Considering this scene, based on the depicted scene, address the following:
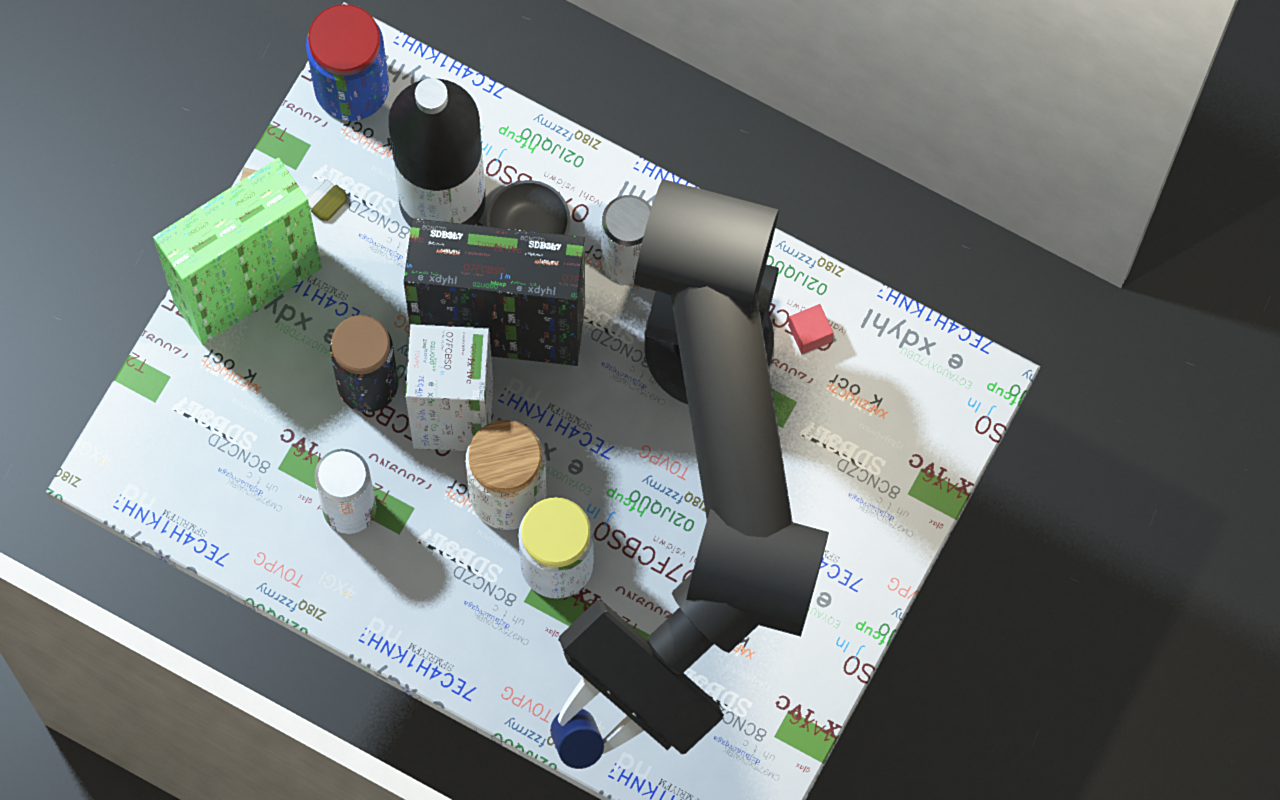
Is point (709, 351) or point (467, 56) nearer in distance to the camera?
point (709, 351)

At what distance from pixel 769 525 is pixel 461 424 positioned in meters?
0.481

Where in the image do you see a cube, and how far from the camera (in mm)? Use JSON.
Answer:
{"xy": [810, 329], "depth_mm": 4244}

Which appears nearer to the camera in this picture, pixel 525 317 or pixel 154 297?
pixel 525 317

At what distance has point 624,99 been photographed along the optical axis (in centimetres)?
498.9

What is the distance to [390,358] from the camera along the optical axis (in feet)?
13.562

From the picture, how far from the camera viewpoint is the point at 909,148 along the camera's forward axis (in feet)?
15.996

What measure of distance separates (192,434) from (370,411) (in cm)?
17.8

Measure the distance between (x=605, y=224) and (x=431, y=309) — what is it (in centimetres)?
19.1

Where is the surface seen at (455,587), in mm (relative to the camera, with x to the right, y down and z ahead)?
(-182, 185, 4202)

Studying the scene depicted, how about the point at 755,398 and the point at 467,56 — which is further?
the point at 467,56

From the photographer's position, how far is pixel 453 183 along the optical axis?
414.1cm

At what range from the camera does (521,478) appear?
4080 mm

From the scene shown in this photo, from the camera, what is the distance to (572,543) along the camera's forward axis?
13.369ft

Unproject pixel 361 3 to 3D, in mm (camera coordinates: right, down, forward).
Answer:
(-327, -466, 5018)

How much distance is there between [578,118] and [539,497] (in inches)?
36.39

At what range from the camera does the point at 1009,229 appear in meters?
4.947

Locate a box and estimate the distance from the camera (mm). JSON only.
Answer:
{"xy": [499, 287], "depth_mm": 4056}

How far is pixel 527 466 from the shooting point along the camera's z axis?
4.083 metres
